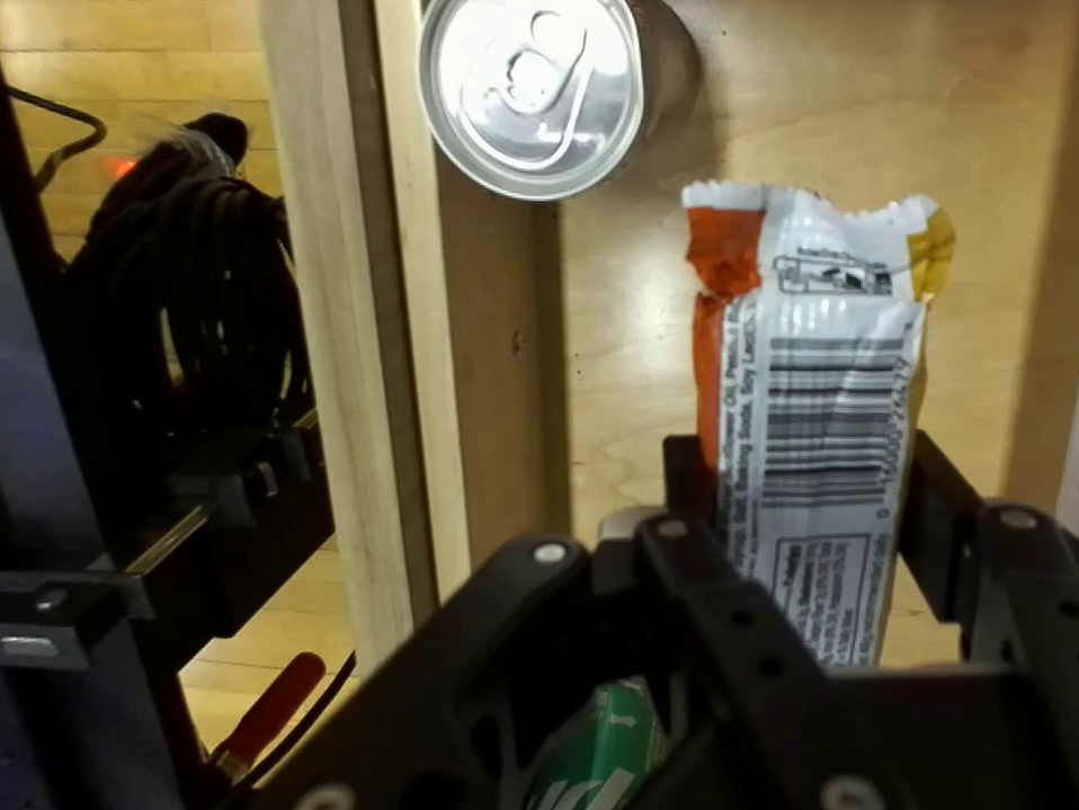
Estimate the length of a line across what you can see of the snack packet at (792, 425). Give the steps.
Physical size ≈ 3.8 cm
Edge pixels: (697, 418), (914, 434)
Apparent size = √((914 − 697)² + (434 − 418)²) = 218 px
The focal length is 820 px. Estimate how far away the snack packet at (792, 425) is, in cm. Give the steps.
Depth = focal length × physical size / apparent size = 820 × 3.8 / 218 = 14.3 cm
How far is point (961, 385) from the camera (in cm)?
30.4
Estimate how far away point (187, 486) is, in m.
0.305
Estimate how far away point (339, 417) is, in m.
0.222
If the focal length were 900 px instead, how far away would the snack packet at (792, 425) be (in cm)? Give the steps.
Depth = focal length × physical size / apparent size = 900 × 3.8 / 218 = 15.7 cm
